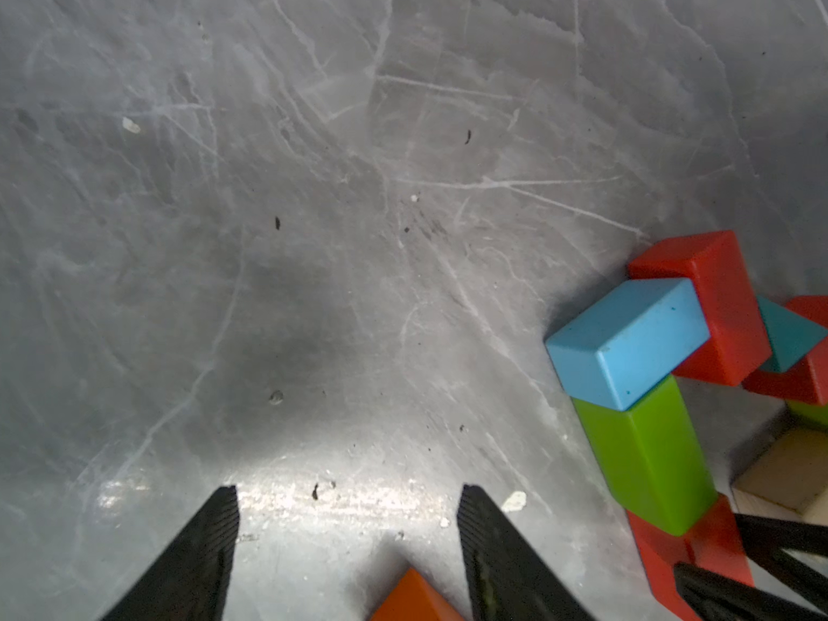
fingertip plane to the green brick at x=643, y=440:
0.046 meters.
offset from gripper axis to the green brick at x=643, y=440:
Right by 0.116 meters / down by 0.028 meters.
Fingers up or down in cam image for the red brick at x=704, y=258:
Up.
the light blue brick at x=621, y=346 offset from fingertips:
Right by 0.105 meters / up by 0.006 meters / forward by 0.059 meters.
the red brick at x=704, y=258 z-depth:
0.155 meters.
